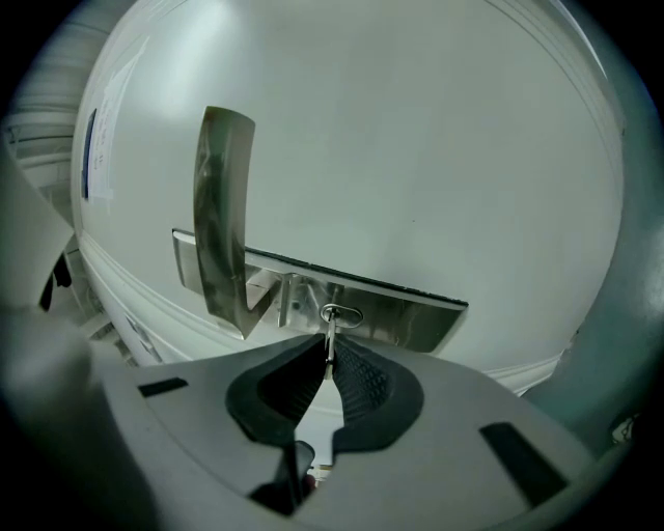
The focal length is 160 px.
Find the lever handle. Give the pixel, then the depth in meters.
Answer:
(223, 208), 0.067 meters

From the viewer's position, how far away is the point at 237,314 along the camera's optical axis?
9.5cm

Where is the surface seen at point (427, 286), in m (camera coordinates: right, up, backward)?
(0.089, -0.025, -0.131)

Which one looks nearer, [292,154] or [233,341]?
[292,154]

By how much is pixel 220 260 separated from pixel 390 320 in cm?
14.4

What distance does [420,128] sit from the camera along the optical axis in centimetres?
8.6

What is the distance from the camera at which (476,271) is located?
4.74 inches

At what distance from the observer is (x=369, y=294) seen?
0.127 m

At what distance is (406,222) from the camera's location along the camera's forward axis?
11.4 cm

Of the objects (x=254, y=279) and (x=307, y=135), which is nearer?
(x=307, y=135)

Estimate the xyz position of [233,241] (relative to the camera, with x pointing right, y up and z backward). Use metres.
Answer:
(-0.055, 0.010, -0.079)

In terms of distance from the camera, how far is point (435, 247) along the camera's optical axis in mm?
118

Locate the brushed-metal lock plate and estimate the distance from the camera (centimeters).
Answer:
(405,312), 13.3 centimeters

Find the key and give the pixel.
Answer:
(330,333)

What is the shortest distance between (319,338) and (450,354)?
0.638ft

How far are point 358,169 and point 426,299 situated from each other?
0.415 ft

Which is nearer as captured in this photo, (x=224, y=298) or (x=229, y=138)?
(x=229, y=138)

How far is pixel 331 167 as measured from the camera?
4.13 inches

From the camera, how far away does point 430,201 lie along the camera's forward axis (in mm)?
106

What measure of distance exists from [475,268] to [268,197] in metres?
0.198
